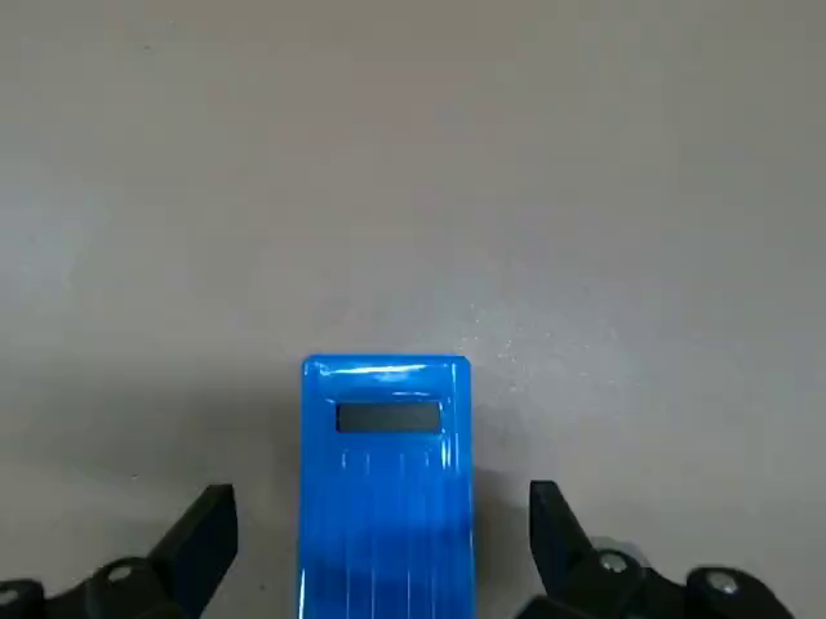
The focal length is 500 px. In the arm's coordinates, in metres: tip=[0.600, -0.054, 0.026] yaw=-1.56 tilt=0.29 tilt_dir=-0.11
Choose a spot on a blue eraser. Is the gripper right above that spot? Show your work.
Blue eraser: pixel (387, 477)
Where the gripper would land: (387, 486)
Error right in the picture ≈ 0.001 m
Error up in the picture ≈ 0.005 m
Picture right, in the arm's axes = (cos(yaw), sin(yaw)) = (cos(-1.56), sin(-1.56)) = (0.011, -1.000)
Picture up, in the arm's axes = (-sin(yaw), cos(yaw)) = (1.000, 0.011)
Move = error right · picture right + error up · picture up = 0.001 · (0.011, -1.000) + 0.005 · (1.000, 0.011) = (0.005, -0.001) m
New position = tip + move = (0.600, -0.054) + (0.005, -0.001) = (0.605, -0.055) m
Length of the move = √(0.005² + (-0.001)²) = 0.005 m
Lined up (within 0.02 m)? 0.005 < 0.02, so yes
